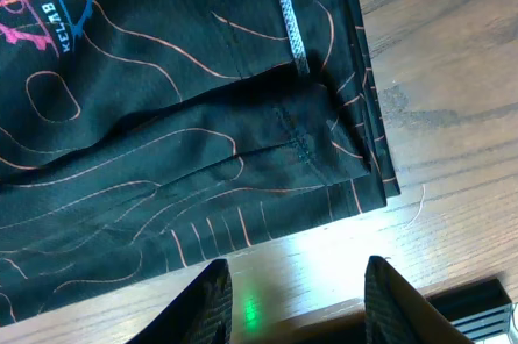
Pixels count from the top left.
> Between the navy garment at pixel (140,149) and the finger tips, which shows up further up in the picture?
In the picture, the navy garment at pixel (140,149) appears further up.
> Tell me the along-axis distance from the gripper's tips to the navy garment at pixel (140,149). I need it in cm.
5.2 cm.
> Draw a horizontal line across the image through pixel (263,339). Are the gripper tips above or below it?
In the image, the gripper tips are above pixel (263,339).
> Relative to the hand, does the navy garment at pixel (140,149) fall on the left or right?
Left, I think.
